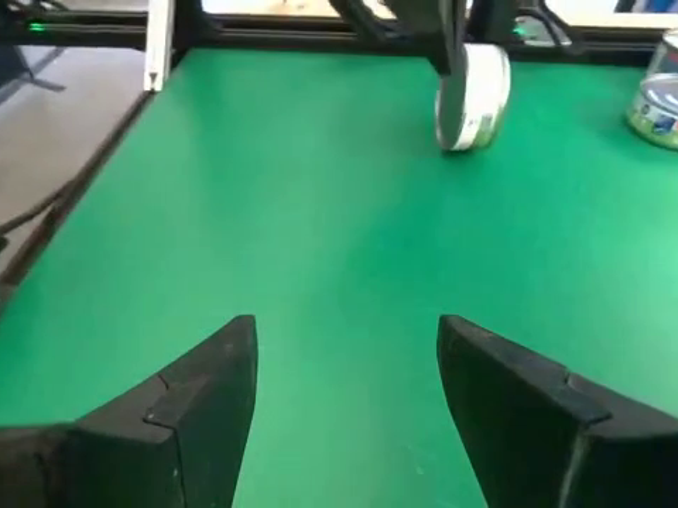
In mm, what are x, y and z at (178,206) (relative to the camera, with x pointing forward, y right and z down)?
(351, -126, -37)

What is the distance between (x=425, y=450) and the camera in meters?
0.231

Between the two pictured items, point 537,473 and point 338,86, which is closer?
point 537,473

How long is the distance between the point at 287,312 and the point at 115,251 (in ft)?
0.443

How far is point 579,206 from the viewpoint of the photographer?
37.5cm

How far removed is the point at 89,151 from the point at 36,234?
0.430 ft

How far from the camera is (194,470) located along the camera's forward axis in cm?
6.3

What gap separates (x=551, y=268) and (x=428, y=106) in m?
0.226

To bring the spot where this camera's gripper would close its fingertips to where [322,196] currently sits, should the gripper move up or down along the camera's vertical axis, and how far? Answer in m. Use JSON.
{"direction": "up", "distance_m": 0.065}

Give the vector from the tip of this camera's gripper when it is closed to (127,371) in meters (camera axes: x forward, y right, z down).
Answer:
(0.141, -0.123, 0.048)

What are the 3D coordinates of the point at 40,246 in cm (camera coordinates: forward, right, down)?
(31.7, -21.8, -0.6)

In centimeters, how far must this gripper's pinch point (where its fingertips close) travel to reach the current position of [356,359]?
16.3

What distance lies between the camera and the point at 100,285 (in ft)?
0.960

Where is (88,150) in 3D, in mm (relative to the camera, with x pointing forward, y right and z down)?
(424, -242, -100)

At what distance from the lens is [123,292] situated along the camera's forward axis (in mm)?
289

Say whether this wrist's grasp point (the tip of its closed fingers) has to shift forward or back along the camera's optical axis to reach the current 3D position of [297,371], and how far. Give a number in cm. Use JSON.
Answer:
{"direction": "forward", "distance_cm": 14.8}

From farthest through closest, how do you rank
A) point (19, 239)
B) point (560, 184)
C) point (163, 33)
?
point (163, 33) → point (560, 184) → point (19, 239)

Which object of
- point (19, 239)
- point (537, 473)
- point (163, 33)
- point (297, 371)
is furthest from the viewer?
point (163, 33)

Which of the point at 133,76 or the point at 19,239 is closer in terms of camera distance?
the point at 19,239

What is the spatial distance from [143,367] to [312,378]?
0.097 m

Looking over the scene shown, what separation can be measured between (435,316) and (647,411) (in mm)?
228

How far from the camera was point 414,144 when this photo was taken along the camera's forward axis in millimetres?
427

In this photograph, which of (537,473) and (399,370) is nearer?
(537,473)

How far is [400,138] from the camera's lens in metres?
0.432

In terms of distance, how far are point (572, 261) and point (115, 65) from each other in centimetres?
54.7

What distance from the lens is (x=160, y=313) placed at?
0.279 m

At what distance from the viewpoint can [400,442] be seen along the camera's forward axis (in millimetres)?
233
